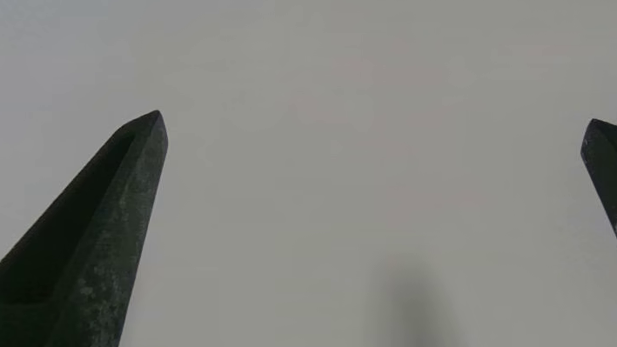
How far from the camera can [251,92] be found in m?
0.282

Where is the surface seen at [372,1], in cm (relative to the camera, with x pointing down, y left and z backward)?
(-10.1, -3.8, -32.4)

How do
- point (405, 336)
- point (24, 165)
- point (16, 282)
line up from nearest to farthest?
point (16, 282), point (405, 336), point (24, 165)

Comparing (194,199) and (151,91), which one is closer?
(194,199)

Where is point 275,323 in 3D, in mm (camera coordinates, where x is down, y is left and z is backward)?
(51, 11, -194)

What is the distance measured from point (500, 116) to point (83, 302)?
0.207 m

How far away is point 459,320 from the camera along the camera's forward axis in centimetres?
18.4

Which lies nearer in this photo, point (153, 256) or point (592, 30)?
point (153, 256)

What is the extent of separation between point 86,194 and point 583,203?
18.1 cm

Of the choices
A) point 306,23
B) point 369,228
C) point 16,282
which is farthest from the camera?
point 306,23

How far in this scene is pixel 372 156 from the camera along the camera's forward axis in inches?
9.44

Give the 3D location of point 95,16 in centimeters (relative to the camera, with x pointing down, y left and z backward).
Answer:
(-10.1, 13.6, -35.8)

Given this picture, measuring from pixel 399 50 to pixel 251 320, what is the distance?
162mm

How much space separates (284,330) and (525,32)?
198mm

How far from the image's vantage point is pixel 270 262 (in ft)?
0.691

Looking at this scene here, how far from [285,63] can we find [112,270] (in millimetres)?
217

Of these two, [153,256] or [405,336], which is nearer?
[405,336]

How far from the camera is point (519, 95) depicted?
25.2 centimetres

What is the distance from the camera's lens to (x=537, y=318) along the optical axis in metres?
0.180

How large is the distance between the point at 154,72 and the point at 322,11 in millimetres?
102

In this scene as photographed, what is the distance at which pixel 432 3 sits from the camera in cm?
31.4

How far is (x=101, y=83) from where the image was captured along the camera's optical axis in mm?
306

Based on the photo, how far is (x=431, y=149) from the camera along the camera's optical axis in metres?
0.238
